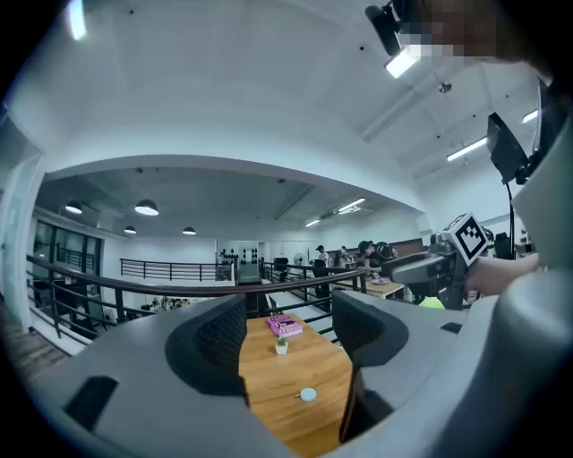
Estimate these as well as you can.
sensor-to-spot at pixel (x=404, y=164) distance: 289 cm.
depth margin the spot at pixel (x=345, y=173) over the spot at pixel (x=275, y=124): 28 cm.
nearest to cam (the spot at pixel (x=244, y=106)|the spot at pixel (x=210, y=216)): The spot at pixel (x=244, y=106).
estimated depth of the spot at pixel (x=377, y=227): 498 cm.
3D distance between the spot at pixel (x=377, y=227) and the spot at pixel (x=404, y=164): 277 cm.
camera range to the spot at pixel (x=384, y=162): 248 cm.
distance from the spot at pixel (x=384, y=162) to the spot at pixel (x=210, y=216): 666 cm.
